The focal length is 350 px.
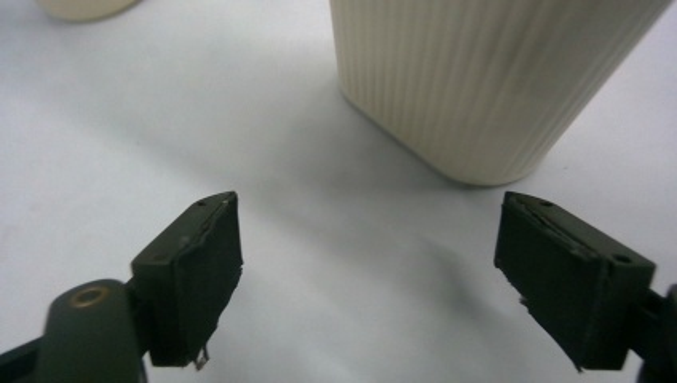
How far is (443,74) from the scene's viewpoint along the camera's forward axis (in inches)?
3.91

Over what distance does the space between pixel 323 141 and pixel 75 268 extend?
11.1 centimetres

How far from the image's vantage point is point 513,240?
0.085 meters

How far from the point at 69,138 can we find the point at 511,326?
0.206 meters

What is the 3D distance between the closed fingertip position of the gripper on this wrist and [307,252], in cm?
3.2

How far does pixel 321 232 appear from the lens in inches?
5.24

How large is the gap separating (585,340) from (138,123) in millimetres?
185

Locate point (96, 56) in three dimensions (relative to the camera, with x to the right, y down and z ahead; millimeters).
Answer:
(-134, -74, 191)

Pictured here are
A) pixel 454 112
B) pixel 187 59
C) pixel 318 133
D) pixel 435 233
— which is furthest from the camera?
pixel 187 59

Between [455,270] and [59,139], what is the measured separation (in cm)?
18.8

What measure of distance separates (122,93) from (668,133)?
0.247 metres

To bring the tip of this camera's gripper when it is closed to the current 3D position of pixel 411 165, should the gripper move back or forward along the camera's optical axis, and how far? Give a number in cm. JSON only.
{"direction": "forward", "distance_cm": 3.0}

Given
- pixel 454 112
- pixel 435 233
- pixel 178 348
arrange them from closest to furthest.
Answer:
pixel 178 348, pixel 454 112, pixel 435 233

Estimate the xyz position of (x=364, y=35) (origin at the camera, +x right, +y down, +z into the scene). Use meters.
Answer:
(0.009, -0.052, 0.116)

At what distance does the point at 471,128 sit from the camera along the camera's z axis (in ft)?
0.355

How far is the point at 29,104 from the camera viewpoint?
17.8 centimetres

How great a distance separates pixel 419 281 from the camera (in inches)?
4.79

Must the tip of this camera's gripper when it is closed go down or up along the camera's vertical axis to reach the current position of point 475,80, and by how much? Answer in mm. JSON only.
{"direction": "up", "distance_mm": 36}

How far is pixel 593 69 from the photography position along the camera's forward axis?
0.274 ft

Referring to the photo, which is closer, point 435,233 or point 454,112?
point 454,112

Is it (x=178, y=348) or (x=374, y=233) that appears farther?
(x=374, y=233)

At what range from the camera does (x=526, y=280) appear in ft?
0.265

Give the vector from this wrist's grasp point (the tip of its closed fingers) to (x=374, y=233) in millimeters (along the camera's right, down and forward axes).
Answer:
(5, 10, 18)

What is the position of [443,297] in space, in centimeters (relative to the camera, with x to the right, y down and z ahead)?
(3.6, 3.6, 11.8)

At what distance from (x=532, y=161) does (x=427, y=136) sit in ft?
0.124

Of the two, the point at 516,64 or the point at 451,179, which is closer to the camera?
the point at 516,64

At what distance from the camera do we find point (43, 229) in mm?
144
